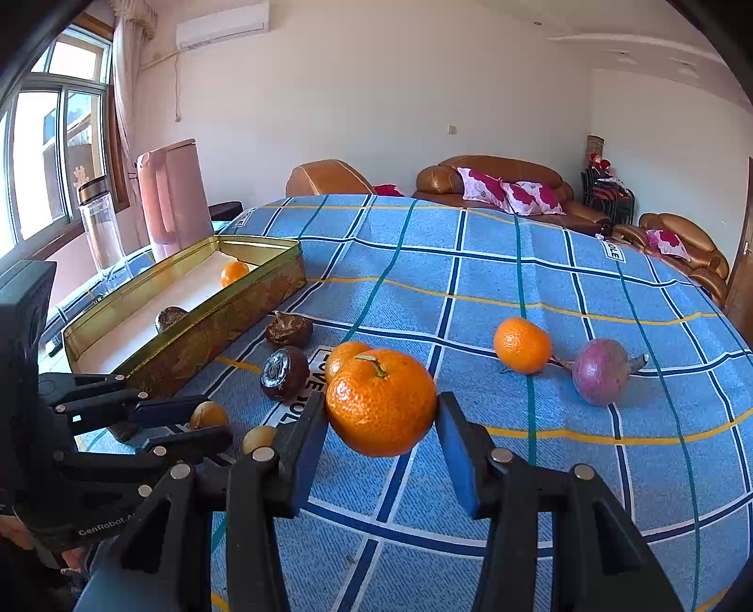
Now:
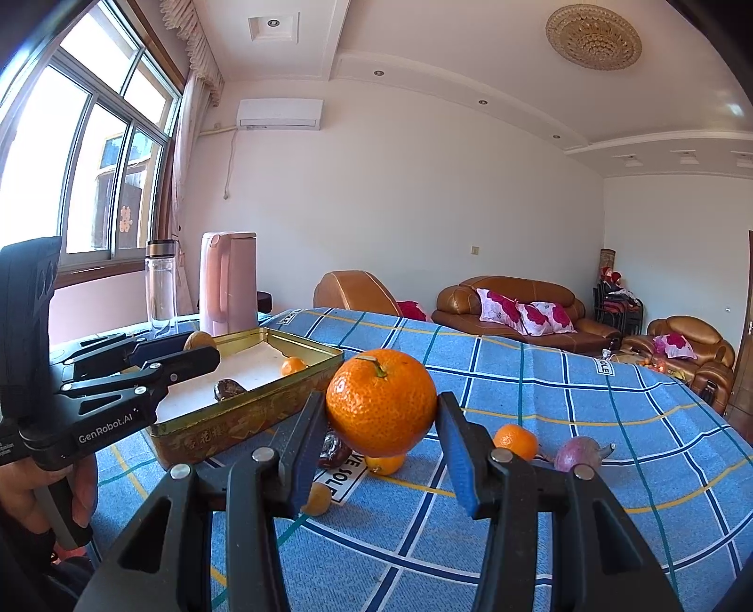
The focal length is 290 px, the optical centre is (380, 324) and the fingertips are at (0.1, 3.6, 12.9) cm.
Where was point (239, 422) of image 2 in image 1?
[181, 358]
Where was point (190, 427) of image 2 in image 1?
[130, 377]
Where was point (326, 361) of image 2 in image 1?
[279, 257]
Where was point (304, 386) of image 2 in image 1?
[254, 293]
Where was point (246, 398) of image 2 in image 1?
[187, 323]
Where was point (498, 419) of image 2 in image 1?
[496, 308]
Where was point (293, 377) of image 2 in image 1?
[239, 284]
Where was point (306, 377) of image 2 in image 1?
[255, 281]
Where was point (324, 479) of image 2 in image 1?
[279, 414]
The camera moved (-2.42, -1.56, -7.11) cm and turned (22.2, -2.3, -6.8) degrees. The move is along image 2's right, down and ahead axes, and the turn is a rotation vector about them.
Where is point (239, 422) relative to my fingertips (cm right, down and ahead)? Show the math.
In image 1: (181, 358)
Lens distortion: too large to triangulate
Estimated depth: about 25.0 cm
Right of the camera: about -13.8 cm
Down from the camera: about 9.8 cm
Offset = (right, down, depth) - fingertips = (-13.8, 9.8, 25.0) - (0.1, 3.6, 12.9) = (-13.9, 6.2, 12.1) cm
Would closing now pinch that exact spot? no
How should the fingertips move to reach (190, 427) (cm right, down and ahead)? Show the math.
In image 1: (130, 377)
Lens distortion: too large to triangulate
Estimated depth: about 20.0 cm
Right of the camera: about -16.4 cm
Down from the camera: about 9.0 cm
Offset = (right, down, depth) - fingertips = (-16.4, 9.0, 20.0) - (0.1, 3.6, 12.9) = (-16.5, 5.4, 7.1) cm
Would closing now pinch that exact spot? no
